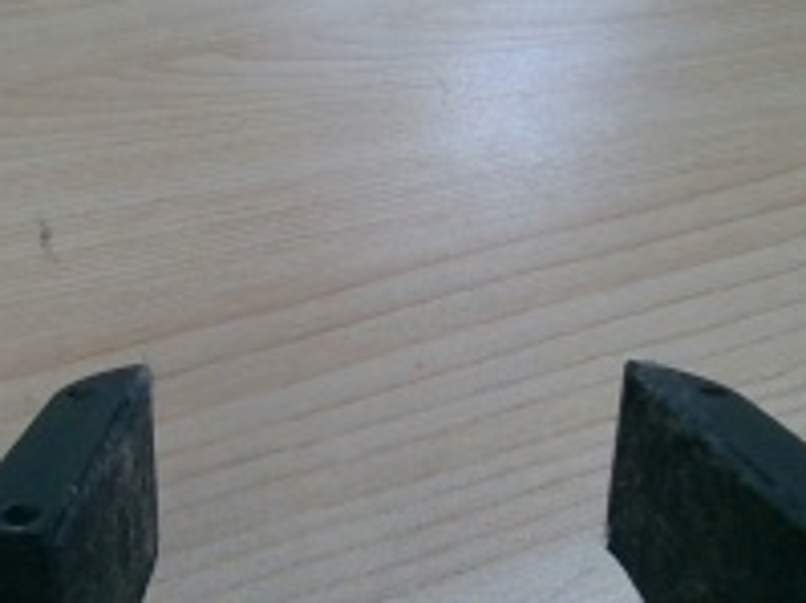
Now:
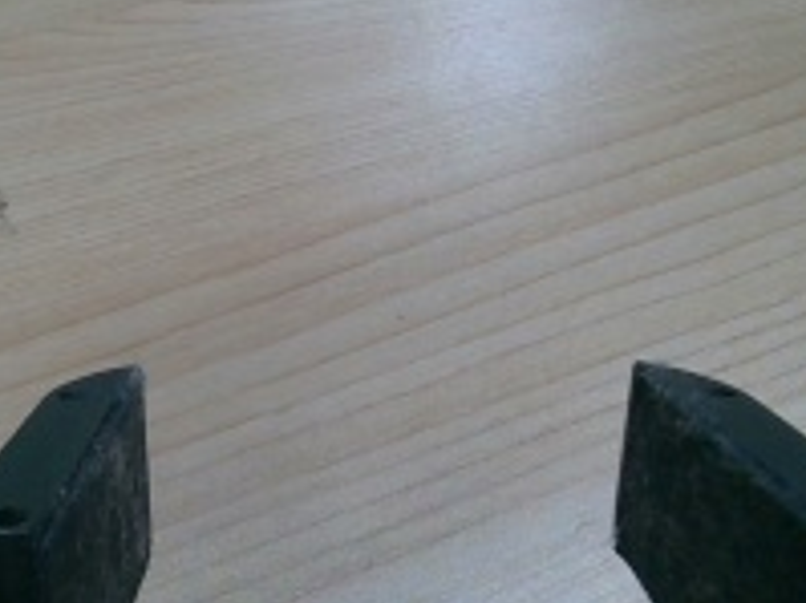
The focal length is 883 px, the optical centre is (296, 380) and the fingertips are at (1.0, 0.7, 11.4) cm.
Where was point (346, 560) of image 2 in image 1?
[357, 591]
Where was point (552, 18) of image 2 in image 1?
[574, 94]
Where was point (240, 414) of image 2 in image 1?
[264, 447]
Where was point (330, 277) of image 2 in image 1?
[354, 323]
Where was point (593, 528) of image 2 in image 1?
[594, 575]
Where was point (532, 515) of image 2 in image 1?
[537, 560]
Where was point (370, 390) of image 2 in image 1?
[388, 432]
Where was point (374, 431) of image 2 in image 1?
[390, 471]
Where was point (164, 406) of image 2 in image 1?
[191, 435]
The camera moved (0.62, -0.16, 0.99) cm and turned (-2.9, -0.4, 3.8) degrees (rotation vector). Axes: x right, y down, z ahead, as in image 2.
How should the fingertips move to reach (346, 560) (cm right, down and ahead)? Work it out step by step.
Match in image 1: (357, 591)
Lens distortion: small
Without the rotation = (357, 591) rotated by (2.9, 0.4, -3.8) degrees = (375, 540)
Parallax in x = 375 - 346 = 29 px
Pixels from centre = 375 - 296 = 79 px
Depth = (focal length * move right - pixels from centre * move ahead) / parallax = (883 * 0.62 - 79 * 0.99) / 29 = (547.46 - 78.21) / 29 = 469.25 / 29 = 16.2 cm
Right of the camera = (x - centre x) * depth / focal length = (346 - 296) * 16.2 / 883 = 0.9 cm
Down from the camera = (y - centre y) * depth / focal length = (560 - 380) * 16.2 / 883 = 3.3 cm
From the fingertips = (right, down, depth) - fingertips = (0.9, 3.3, 16.2) - (1.0, 0.7, 11.4) = (-0.1, 2.6, 4.8) cm
Between the fingers? no
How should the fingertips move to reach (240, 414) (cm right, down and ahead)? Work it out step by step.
Match in image 1: (264, 447)
Lens distortion: small
Without the rotation = (264, 447) rotated by (2.9, 0.4, -3.8) degrees = (273, 404)
Parallax in x = 273 - 240 = 33 px
Pixels from centre = 273 - 296 = -23 px
Depth = (focal length * move right - pixels from centre * move ahead) / parallax = (883 * 0.62 - (-23) * 0.99) / 33 = (547.46 - (-22.77)) / 33 = 570.23 / 33 = 17.3 cm
Right of the camera = (x - centre x) * depth / focal length = (240 - 296) * 17.3 / 883 = -1.1 cm
Down from the camera = (y - centre y) * depth / focal length = (414 - 380) * 17.3 / 883 = 0.7 cm
From the fingertips = (right, down, depth) - fingertips = (-1.1, 0.7, 17.3) - (1.0, 0.7, 11.4) = (-2.1, 0.0, 5.9) cm
Between the fingers? no
